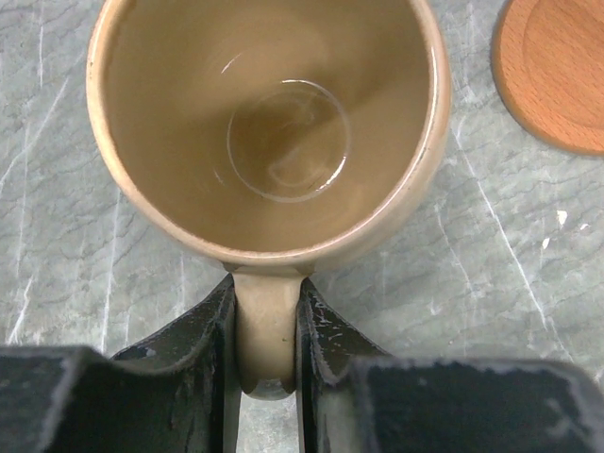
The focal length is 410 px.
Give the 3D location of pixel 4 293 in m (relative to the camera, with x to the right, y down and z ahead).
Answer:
(-0.153, 0.034, 0.201)

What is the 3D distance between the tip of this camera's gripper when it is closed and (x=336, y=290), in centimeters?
4.8

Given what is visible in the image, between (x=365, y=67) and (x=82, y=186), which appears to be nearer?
(x=365, y=67)

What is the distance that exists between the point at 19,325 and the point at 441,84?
0.724 feet

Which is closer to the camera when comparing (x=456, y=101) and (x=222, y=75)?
(x=222, y=75)

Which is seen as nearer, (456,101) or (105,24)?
(105,24)

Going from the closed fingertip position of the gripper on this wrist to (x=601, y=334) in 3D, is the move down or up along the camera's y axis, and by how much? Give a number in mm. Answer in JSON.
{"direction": "down", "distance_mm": 28}

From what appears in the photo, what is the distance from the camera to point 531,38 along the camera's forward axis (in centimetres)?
17.7

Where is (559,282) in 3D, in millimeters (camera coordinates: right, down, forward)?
(112, 24, 179)

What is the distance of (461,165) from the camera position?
0.184 meters

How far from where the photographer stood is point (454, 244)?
18.4 centimetres

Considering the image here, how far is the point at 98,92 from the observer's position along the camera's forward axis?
10.4cm

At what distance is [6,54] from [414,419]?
0.258 meters

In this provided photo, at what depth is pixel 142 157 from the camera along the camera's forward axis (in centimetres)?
11.7

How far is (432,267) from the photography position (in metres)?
0.184

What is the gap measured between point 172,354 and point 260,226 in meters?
0.081

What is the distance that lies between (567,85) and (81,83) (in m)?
0.225

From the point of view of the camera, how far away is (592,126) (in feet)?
0.568

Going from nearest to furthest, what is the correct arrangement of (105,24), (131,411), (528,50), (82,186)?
(131,411) < (105,24) < (528,50) < (82,186)

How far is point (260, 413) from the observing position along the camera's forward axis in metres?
0.189

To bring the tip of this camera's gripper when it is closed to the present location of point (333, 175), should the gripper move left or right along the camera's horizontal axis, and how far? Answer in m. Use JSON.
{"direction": "right", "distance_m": 0.024}

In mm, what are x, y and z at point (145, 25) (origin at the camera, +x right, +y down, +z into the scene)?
(-45, -58, 115)

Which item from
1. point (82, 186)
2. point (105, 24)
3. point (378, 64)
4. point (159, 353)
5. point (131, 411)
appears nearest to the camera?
point (131, 411)

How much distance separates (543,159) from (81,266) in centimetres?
22.2

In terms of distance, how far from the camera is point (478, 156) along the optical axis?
7.22 inches

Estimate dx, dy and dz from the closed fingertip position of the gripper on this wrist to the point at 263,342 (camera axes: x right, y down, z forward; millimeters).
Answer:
(0, 15, -33)

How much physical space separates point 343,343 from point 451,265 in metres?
0.118
